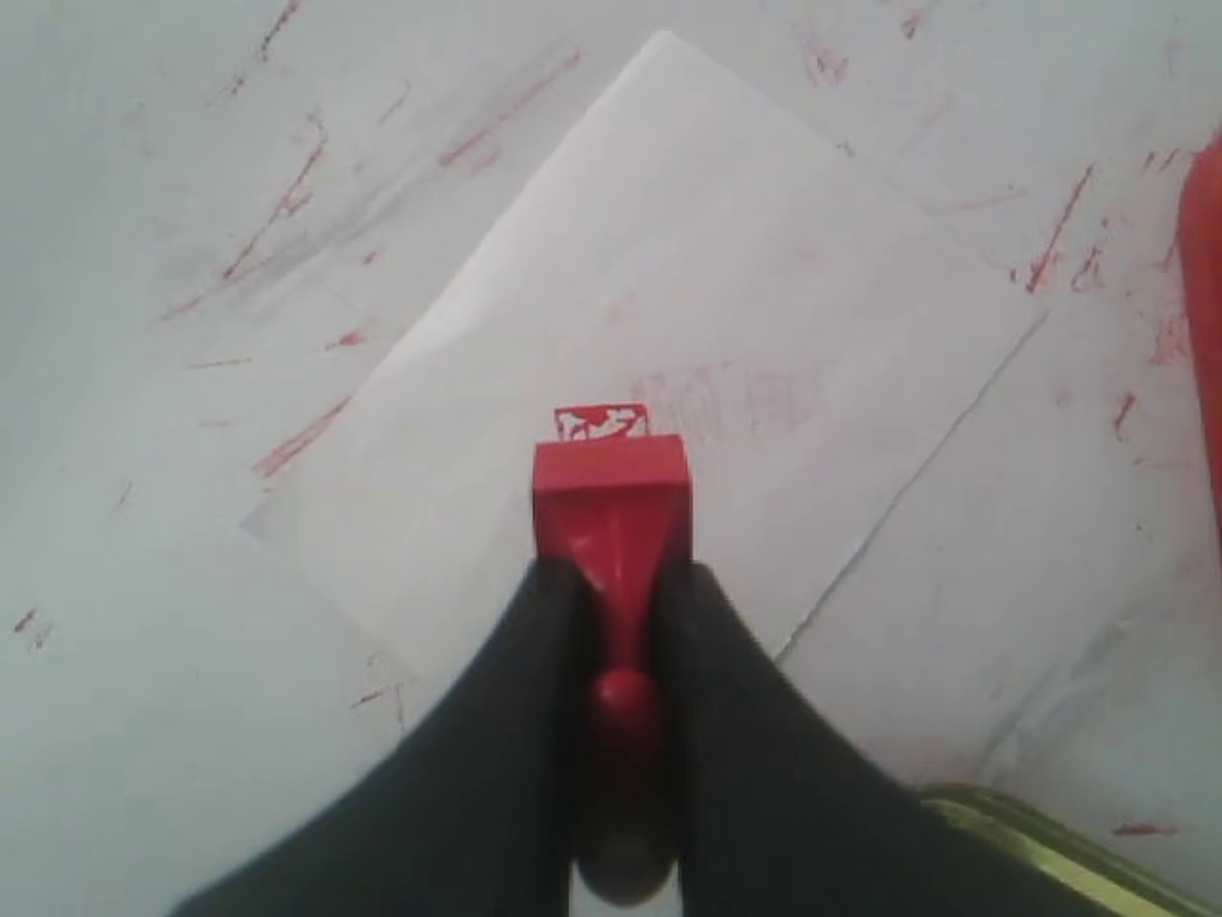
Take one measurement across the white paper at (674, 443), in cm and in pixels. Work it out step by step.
Real size: about 10.4 cm
Edge pixels: (464, 266), (836, 579)
Size in the image = sqrt((836 - 464)^2 + (579 - 266)^2) = 486 px
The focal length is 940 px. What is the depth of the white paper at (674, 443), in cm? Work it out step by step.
Distance from the camera = focal length * real size / size in the image = 940 * 10.4 / 486 = 20.1 cm
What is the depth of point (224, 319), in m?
0.206
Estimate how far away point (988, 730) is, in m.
0.192
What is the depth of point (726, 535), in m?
0.198
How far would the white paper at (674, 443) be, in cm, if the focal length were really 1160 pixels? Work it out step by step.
Distance from the camera = focal length * real size / size in the image = 1160 * 10.4 / 486 = 24.8 cm
